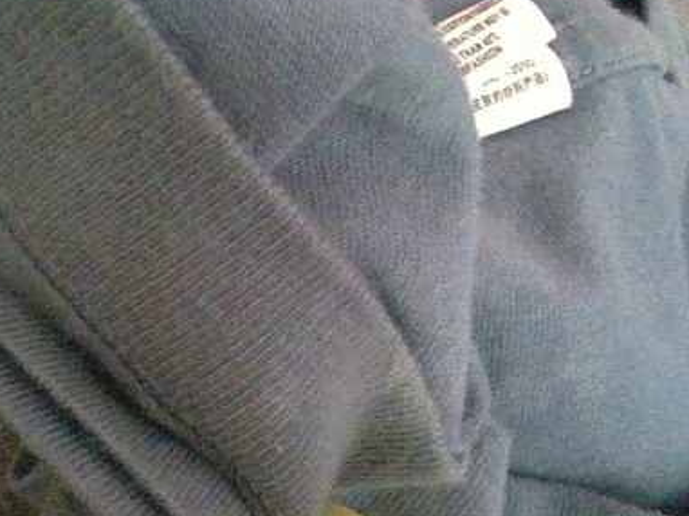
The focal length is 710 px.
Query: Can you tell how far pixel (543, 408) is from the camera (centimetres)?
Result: 12.3 centimetres.
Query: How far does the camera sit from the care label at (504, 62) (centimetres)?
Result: Approximately 11.3 centimetres.
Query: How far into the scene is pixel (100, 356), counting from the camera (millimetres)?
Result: 67 millimetres.
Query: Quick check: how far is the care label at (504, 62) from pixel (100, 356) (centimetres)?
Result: About 7.7 centimetres apart.
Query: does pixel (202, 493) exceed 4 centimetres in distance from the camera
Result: Yes
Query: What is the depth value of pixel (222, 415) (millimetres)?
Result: Its depth is about 68 millimetres.
